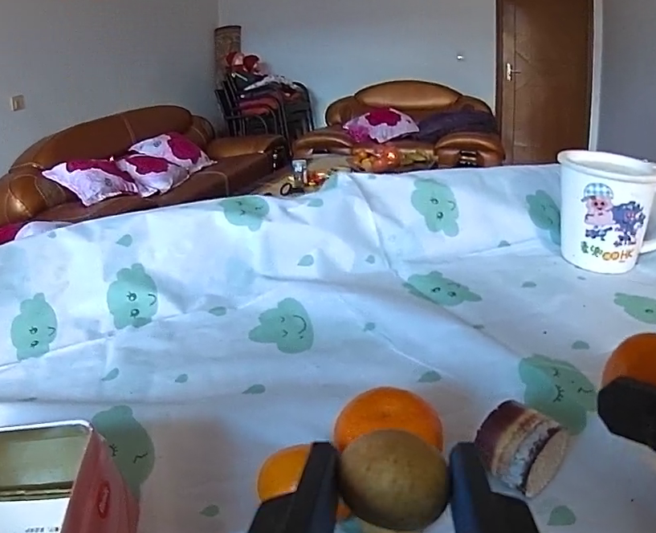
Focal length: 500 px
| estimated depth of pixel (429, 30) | 3.938 meters |
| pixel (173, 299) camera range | 0.378 meters |
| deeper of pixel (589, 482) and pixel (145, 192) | Pixel (145, 192) |
